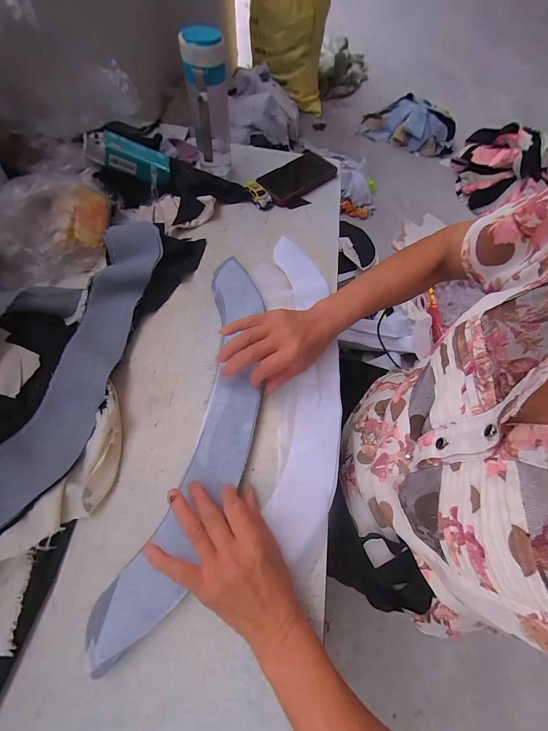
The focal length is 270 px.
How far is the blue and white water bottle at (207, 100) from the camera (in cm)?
47.1
